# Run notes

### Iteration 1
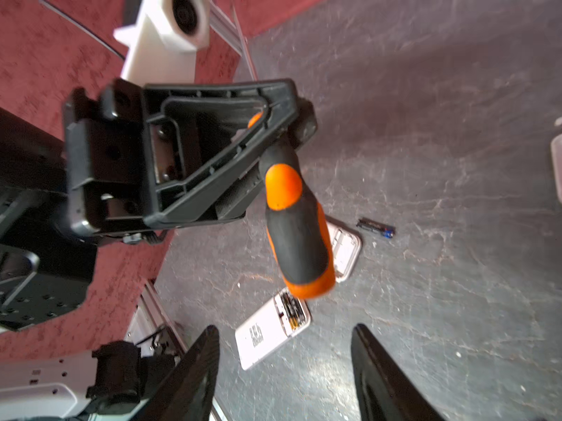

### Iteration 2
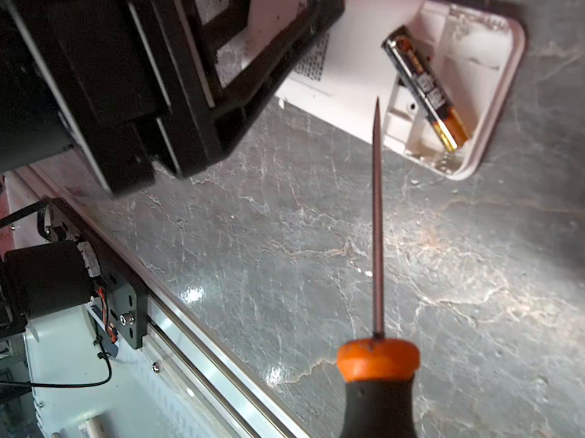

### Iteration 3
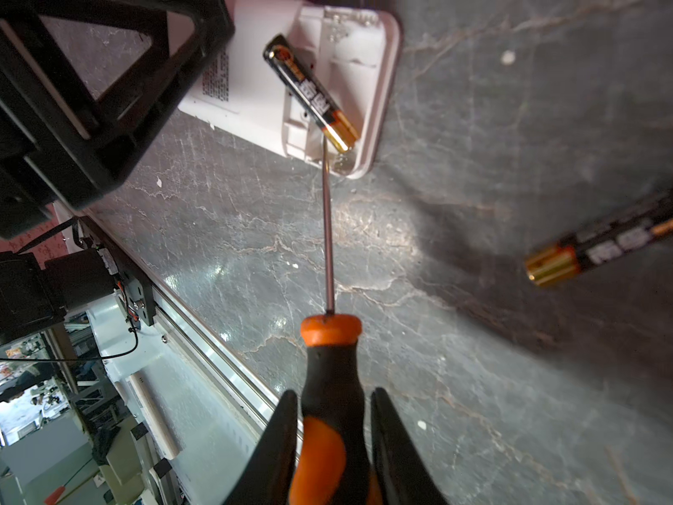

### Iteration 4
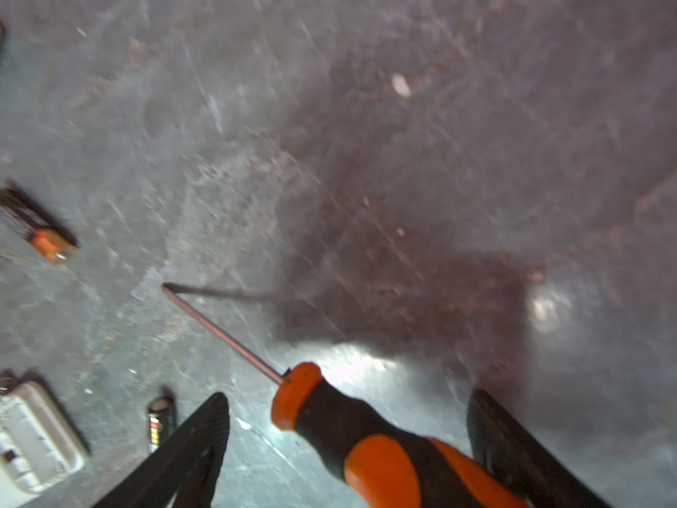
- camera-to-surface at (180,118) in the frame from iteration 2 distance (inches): 5
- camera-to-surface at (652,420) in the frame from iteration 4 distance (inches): 3
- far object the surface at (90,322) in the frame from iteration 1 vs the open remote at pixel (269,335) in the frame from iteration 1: surface at (90,322) in the frame from iteration 1
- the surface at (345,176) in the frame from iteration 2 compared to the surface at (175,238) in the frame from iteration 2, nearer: surface at (345,176) in the frame from iteration 2
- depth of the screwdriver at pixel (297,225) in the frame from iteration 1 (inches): 4
